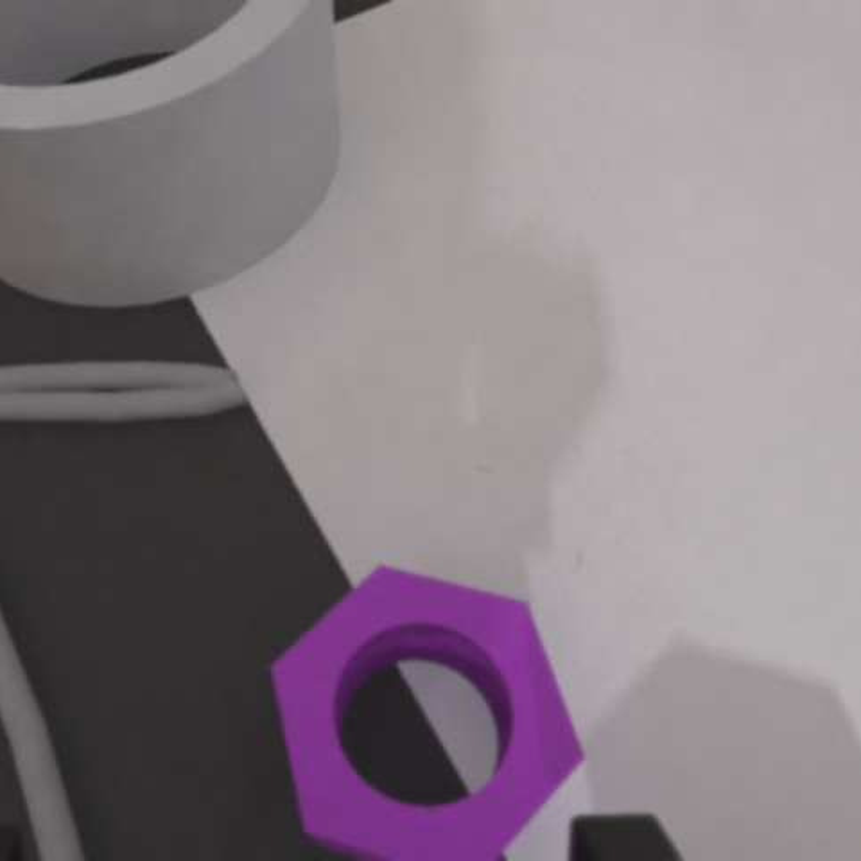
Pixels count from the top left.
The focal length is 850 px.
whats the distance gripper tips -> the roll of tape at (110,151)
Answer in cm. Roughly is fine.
Approx. 12 centimetres.
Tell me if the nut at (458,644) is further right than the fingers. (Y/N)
Y.
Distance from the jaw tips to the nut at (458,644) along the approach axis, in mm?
Approx. 29 millimetres.
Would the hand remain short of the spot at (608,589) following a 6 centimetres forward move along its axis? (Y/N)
N.
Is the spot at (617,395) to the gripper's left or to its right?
Right.
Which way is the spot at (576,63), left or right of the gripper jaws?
Right.
